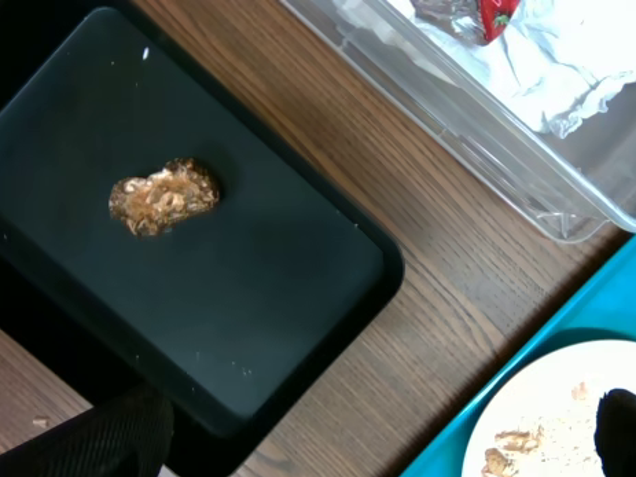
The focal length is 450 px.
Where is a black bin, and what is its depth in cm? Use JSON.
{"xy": [261, 276], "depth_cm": 29.7}
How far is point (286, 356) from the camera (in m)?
0.299
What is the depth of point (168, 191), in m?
0.272
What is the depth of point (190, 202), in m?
0.274
